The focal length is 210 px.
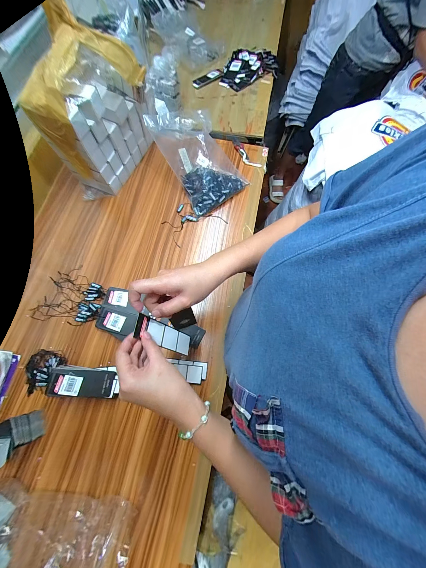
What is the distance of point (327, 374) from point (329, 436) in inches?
1.50

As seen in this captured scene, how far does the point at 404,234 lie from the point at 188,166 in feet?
2.010

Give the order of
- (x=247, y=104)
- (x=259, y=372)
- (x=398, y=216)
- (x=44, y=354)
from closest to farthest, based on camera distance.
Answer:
(x=398, y=216) → (x=259, y=372) → (x=44, y=354) → (x=247, y=104)

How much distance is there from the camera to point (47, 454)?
16.98 inches

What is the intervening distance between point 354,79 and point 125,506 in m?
1.646

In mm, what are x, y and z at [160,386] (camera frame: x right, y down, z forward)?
(-64, 124, 251)

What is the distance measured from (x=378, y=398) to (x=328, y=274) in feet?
0.307

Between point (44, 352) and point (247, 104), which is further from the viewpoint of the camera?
point (247, 104)

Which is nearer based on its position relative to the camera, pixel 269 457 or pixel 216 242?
pixel 269 457

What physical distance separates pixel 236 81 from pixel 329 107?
664mm

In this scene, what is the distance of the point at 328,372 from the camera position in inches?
5.99

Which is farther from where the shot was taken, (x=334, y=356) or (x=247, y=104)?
(x=247, y=104)

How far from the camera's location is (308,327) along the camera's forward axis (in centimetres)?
17.9

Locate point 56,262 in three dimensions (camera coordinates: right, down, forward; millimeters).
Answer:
(-415, -58, 550)

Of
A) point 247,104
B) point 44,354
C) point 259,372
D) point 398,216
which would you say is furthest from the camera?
point 247,104

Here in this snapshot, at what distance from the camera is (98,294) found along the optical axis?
521 mm

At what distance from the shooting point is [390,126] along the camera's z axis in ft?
2.351

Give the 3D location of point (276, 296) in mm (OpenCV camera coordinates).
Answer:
(64, 12, 211)

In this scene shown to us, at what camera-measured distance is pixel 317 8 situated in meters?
1.196

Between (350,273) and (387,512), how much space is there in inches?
5.43

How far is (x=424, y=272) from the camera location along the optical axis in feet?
0.409

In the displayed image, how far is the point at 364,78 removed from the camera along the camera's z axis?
94.1 centimetres

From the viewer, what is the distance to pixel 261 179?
0.637 m
